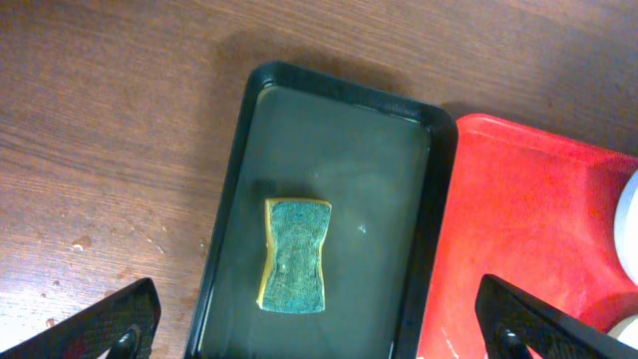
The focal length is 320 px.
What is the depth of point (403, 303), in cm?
30.5
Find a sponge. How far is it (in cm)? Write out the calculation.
Pixel: (297, 215)
Edge pixels: (290, 312), (297, 199)
Span in pixels = sqrt((297 - 290)**2 + (312 - 199)**2) = 113 px
True span ~ 9.5 cm
Depth = focal length * true span / span in pixels = 320 * 9.5 / 113 = 26.9 cm
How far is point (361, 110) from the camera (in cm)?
31.1
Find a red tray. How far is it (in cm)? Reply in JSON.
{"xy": [536, 184], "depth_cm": 34.6}
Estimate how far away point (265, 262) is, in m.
0.279
